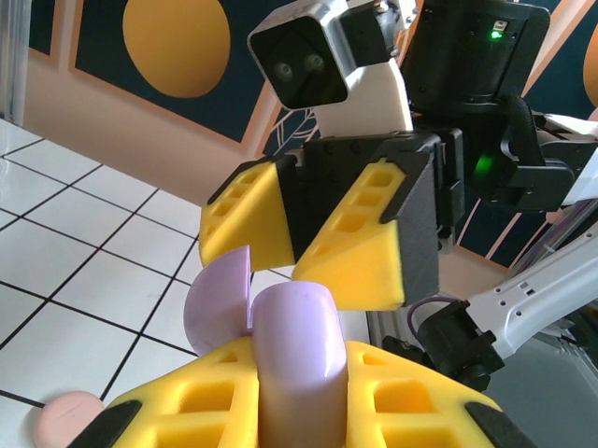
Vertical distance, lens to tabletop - 35 cm
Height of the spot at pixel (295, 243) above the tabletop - 25 cm
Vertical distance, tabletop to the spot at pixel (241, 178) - 27 cm
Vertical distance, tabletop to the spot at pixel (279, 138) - 15 cm
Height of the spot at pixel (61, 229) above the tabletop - 0 cm
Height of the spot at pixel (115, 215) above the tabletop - 0 cm
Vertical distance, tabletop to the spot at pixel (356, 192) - 30 cm
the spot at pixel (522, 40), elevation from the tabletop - 38 cm
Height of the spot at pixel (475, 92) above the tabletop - 35 cm
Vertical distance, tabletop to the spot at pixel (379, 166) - 31 cm
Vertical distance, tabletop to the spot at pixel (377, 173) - 31 cm
